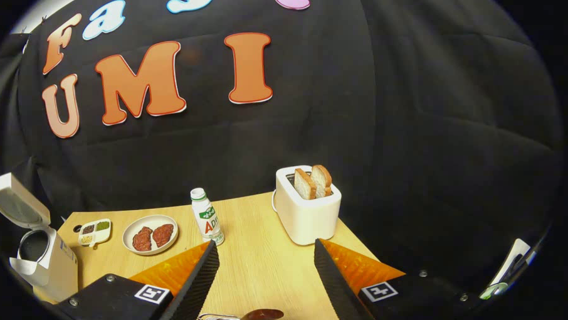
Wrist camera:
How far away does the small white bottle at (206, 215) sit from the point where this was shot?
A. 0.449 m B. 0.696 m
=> A
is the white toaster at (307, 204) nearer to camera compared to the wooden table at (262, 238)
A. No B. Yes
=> B
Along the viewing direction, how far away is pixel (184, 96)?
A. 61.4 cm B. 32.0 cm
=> A
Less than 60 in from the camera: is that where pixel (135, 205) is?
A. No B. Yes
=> B
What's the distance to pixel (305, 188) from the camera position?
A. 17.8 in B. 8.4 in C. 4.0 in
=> A
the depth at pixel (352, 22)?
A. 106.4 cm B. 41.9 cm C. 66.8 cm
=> C
